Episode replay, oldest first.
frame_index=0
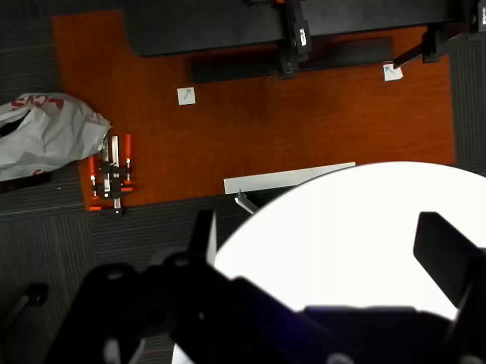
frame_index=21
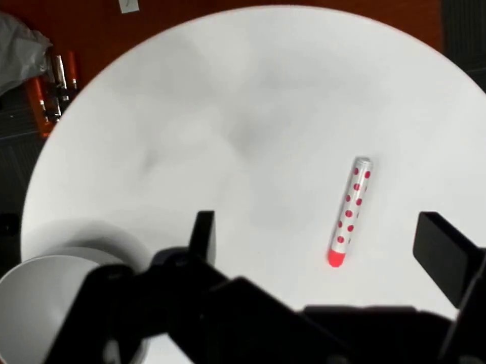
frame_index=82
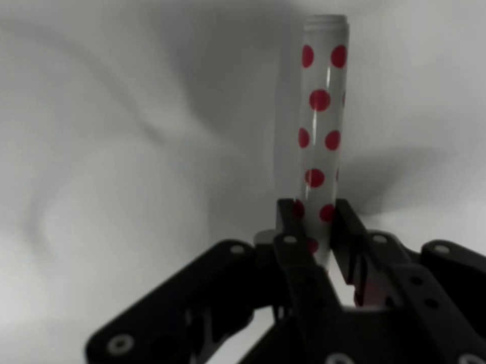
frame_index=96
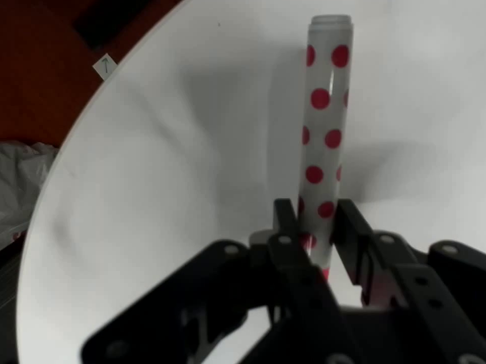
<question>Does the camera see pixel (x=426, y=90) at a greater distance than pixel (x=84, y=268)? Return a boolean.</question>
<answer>False</answer>
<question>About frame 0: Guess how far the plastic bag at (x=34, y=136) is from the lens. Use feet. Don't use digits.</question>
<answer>Three feet</answer>
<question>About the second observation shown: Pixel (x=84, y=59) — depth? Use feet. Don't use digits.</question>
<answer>Four feet</answer>
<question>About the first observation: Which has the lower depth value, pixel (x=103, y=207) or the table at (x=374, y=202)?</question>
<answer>The table at (x=374, y=202)</answer>
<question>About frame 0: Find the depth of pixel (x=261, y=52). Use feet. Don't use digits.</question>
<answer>Four feet</answer>
